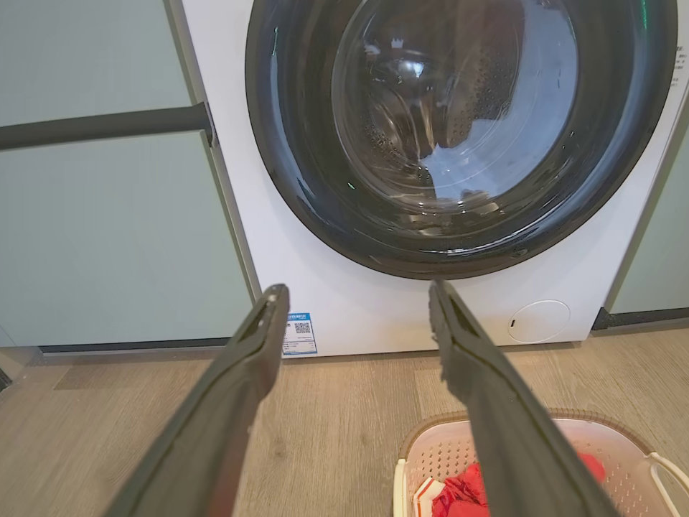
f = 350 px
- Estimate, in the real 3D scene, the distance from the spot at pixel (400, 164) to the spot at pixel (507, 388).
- 44.9 centimetres
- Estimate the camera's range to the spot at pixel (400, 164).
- 48.5 centimetres
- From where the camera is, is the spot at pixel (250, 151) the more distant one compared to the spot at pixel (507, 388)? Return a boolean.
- true
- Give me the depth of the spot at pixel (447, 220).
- 49.6 centimetres
